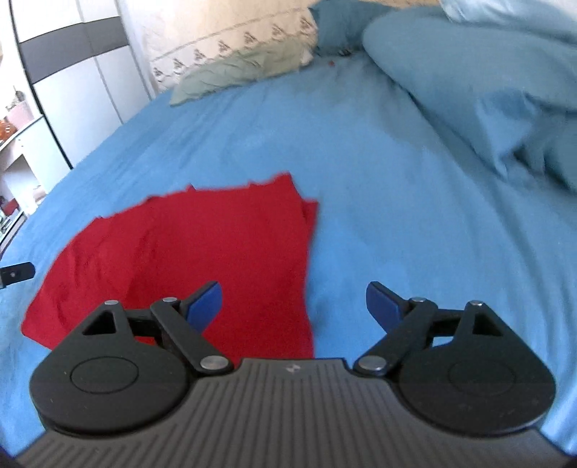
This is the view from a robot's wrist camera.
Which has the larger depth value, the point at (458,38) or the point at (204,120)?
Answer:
the point at (204,120)
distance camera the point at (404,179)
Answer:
0.285 m
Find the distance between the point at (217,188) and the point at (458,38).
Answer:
0.442 m
